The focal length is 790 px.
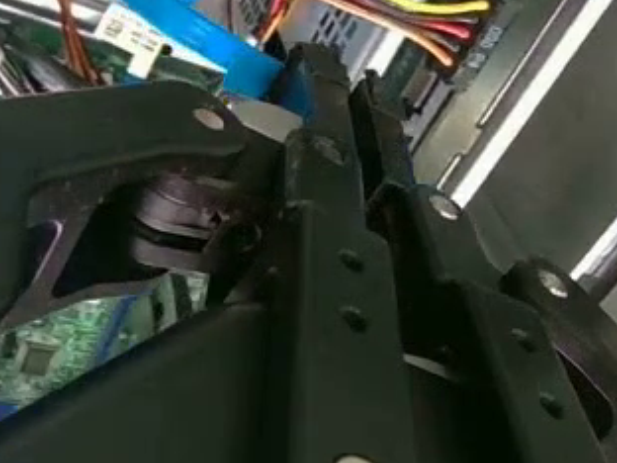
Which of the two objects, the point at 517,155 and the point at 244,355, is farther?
the point at 517,155

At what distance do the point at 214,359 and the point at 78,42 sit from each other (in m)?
0.22

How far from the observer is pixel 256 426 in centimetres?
7.5

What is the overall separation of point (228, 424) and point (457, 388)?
0.102 ft

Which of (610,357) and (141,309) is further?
(141,309)

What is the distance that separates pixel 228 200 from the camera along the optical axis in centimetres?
11.2

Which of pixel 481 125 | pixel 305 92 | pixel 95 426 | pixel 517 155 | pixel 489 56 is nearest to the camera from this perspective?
pixel 95 426

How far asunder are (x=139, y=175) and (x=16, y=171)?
1.9 cm

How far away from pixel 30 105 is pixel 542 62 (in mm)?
136

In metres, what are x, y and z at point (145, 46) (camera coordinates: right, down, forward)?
(-0.057, -0.065, 0.269)

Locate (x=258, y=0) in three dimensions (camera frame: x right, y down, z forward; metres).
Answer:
(-0.017, -0.078, 0.261)

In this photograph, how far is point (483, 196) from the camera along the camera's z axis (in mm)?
301

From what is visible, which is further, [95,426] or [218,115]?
[218,115]

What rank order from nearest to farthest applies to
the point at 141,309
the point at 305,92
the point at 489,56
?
the point at 305,92
the point at 489,56
the point at 141,309

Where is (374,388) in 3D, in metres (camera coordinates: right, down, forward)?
(0.006, 0.015, 0.075)

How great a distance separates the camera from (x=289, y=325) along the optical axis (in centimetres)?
8.0

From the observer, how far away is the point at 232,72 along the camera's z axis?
15.2 centimetres

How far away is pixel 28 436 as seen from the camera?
63 mm

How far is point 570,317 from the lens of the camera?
116 mm

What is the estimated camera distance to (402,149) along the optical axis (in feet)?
0.46

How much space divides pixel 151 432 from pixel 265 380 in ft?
0.04

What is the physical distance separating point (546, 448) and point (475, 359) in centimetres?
1.6

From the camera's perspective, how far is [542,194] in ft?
0.85
